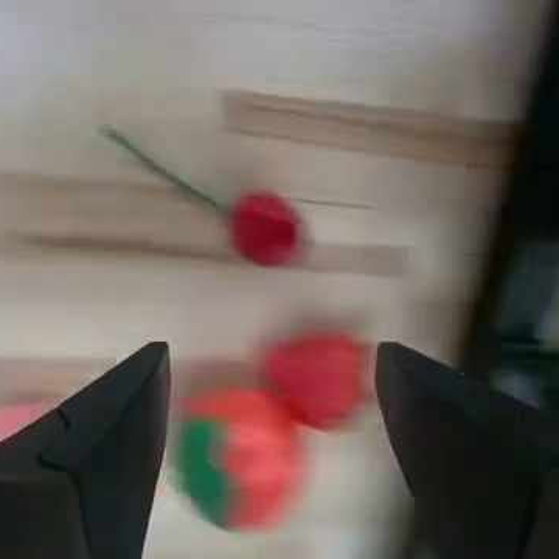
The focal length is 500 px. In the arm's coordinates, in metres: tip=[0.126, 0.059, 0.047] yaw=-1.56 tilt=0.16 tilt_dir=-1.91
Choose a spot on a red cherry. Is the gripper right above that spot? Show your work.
Red cherry: pixel (266, 225)
Going straight down, the gripper lands at: (241, 260)
Gap right in the picture ≈ 0.006 m
Gap up in the picture ≈ 0.014 m
Picture right, in the arm's axes = (cos(yaw), sin(yaw)) = (cos(-1.56), sin(-1.56)) = (0.011, -1.000)
Picture up, in the arm's axes = (-sin(yaw), cos(yaw)) = (1.000, 0.011)
Move = gap right × picture right + gap up × picture up = 0.006 × (0.011, -1.000) + 0.014 × (1.000, 0.011) = (0.014, -0.006) m
Goal = tip + move = (0.126, 0.059) + (0.014, -0.006) = (0.140, 0.053) m
Length of the move = √(0.014² + (-0.006)²) = 0.015 m
Lined up (within 0.02 m)? 0.015 < 0.02, so yes
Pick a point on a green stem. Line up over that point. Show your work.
Green stem: pixel (107, 131)
Going straight down, the gripper lands at: (241, 260)
Gap right in the picture ≈ -0.039 m
Gap up in the picture ≈ 0.041 m
Picture right, in the arm's axes = (cos(yaw), sin(yaw)) = (cos(-1.56), sin(-1.56)) = (0.011, -1.000)
Picture up, in the arm's axes = (-sin(yaw), cos(yaw)) = (1.000, 0.011)
Move = gap right × picture right + gap up × picture up = -0.039 × (0.011, -1.000) + 0.041 × (1.000, 0.011) = (0.041, 0.039) m
Goal = tip + move = (0.126, 0.059) + (0.041, 0.039) = (0.167, 0.098) m
Length of the move = √(0.041² + 0.039²) = 0.057 m
Lined up already (within 0.02 m)? 0.057 ≥ 0.02, so no
